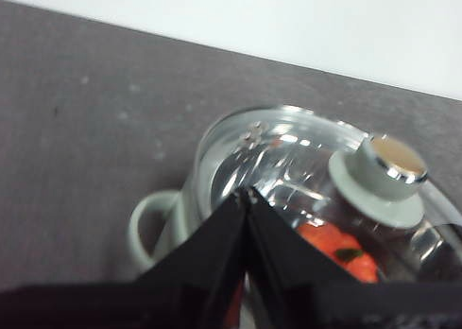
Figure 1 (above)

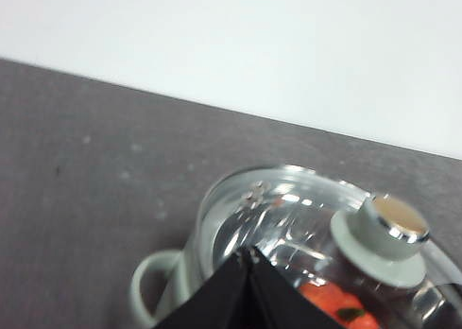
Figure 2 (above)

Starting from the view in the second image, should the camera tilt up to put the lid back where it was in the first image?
no
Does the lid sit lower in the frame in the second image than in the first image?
yes
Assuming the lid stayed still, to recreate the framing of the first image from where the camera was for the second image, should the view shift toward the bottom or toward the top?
toward the bottom
